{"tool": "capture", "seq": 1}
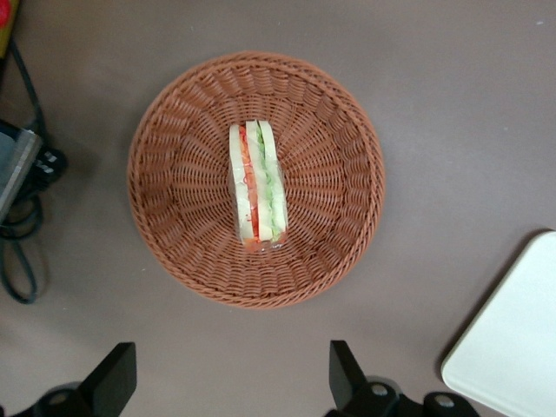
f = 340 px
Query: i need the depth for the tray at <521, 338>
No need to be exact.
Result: 47 cm
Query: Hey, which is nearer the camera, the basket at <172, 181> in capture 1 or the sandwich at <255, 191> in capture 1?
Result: the sandwich
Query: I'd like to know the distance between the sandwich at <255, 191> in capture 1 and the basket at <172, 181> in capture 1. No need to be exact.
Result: 14 cm
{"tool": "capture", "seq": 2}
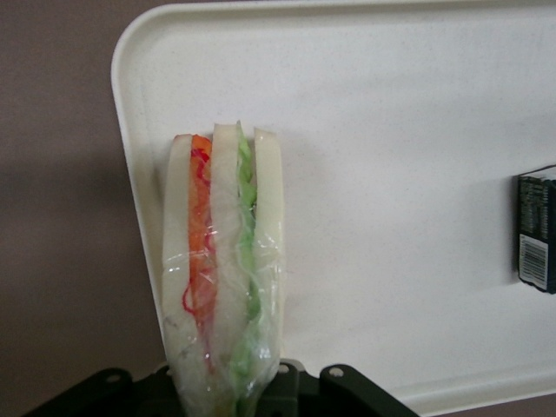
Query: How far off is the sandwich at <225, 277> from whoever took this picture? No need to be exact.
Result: 11 cm
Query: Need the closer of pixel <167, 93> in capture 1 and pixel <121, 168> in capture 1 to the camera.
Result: pixel <167, 93> in capture 1
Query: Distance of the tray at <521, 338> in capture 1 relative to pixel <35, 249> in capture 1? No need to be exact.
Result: 70 cm
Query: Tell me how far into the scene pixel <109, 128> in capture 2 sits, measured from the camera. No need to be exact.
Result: 18 cm
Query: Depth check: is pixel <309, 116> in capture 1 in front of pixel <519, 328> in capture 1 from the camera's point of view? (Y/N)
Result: Y
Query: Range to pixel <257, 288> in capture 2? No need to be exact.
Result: 11 cm
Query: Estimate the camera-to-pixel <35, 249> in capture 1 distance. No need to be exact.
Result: 47 cm
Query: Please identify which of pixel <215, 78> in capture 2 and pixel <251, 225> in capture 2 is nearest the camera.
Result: pixel <251, 225> in capture 2
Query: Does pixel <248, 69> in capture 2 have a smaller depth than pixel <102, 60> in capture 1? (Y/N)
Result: Y
